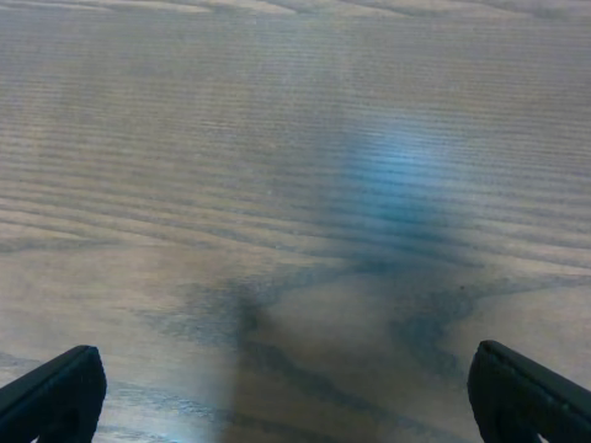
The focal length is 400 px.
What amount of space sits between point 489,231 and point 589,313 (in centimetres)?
5.5

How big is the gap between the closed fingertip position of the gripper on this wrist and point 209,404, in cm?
9.7

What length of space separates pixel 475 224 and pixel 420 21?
151mm

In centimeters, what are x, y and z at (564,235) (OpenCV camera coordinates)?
(13.3, 0.7, 20.2)

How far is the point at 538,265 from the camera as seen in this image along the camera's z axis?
19.6cm

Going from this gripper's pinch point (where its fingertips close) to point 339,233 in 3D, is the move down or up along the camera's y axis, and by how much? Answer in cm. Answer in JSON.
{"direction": "up", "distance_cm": 2.8}

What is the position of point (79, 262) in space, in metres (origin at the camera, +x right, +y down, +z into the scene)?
(-0.113, 0.022, 0.203)

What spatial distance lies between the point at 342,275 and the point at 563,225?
0.373ft

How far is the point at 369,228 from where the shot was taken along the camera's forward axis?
20.7 centimetres

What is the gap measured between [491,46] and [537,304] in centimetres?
16.7

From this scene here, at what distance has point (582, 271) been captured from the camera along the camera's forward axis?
19.4 centimetres

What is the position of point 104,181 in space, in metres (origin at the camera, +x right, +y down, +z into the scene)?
(-0.110, -0.023, 0.224)

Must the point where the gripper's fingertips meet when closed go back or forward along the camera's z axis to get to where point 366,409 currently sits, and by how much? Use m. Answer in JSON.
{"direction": "forward", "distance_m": 0.076}

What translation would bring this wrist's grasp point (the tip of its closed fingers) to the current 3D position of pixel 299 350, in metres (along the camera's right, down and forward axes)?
(0.007, 0.025, 0.087)

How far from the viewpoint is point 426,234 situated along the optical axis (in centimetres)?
20.4

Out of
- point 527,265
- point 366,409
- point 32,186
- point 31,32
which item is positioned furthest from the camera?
point 31,32

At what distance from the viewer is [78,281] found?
0.199m

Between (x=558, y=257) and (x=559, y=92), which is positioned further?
(x=559, y=92)

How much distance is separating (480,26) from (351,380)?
0.784 feet

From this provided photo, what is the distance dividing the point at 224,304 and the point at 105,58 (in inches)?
7.66

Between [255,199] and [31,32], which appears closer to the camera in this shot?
[255,199]

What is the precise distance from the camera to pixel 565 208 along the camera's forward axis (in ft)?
0.683

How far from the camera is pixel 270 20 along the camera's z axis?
27.7 cm

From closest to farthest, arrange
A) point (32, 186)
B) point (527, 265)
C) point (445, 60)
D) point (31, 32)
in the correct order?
point (527, 265) → point (32, 186) → point (445, 60) → point (31, 32)

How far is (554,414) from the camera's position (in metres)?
0.062

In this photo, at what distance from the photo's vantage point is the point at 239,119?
24.0cm

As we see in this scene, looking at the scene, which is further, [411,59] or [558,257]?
[411,59]
